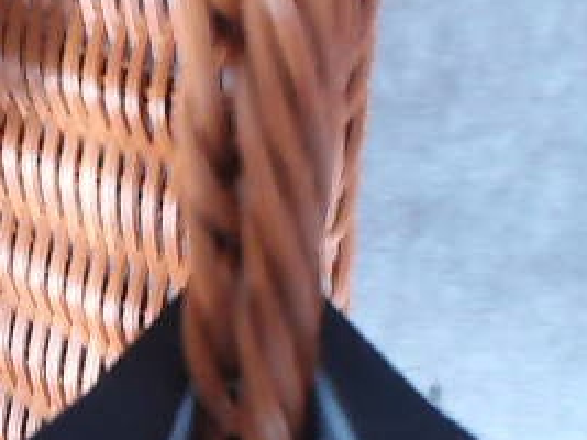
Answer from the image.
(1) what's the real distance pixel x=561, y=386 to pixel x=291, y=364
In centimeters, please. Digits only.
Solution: 18.0
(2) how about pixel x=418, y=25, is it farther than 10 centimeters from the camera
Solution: yes
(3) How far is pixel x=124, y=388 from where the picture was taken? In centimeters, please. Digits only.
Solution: 9.8
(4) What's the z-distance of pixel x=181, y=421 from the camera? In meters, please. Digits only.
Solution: 0.094
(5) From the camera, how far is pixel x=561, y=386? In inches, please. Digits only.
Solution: 10.4
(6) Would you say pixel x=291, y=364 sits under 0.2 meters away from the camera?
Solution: yes
